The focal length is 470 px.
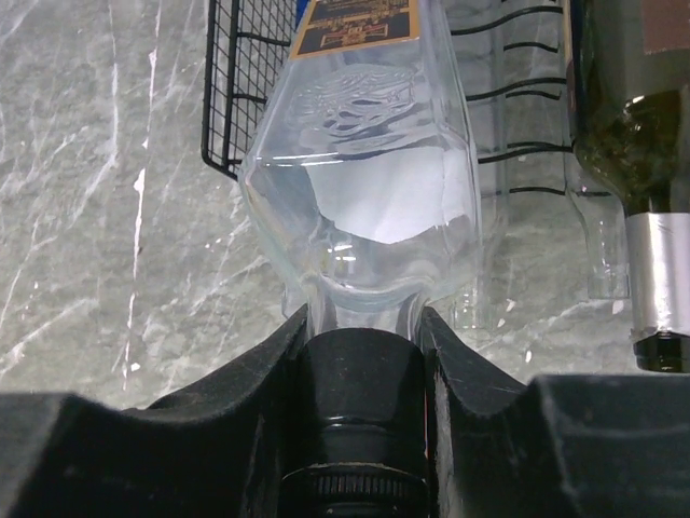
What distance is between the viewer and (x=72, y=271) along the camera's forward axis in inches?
17.66

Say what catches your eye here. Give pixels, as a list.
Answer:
- clear wine bottle (367,183)

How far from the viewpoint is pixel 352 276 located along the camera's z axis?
128mm

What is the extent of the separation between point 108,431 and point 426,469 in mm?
79

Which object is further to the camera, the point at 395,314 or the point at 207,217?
the point at 207,217

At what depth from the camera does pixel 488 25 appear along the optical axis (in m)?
0.373

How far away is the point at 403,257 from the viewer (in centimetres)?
12.7

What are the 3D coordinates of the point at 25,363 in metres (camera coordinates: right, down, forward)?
(-0.288, 0.094, 0.449)

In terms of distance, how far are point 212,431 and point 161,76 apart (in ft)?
1.510

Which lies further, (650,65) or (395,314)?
(650,65)

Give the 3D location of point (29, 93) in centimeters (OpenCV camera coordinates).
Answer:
(-30.8, -16.3, 48.5)

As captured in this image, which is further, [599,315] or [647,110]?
[599,315]

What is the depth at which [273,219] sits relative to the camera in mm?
135

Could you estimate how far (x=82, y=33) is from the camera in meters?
0.478

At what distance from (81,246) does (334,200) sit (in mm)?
397

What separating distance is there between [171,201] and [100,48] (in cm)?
17.7

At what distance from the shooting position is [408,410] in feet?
0.353

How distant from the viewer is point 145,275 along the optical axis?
42.9cm
